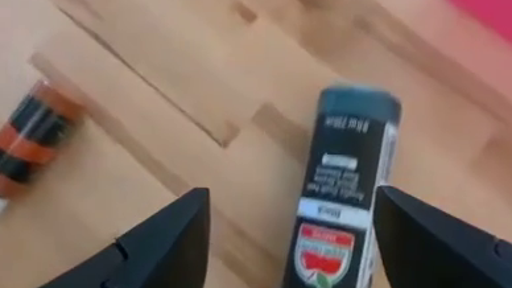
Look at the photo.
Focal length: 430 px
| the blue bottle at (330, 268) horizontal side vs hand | right |
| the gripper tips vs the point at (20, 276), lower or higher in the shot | higher |
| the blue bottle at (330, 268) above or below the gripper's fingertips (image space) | below |
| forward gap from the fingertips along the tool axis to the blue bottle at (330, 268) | 0.086 m |
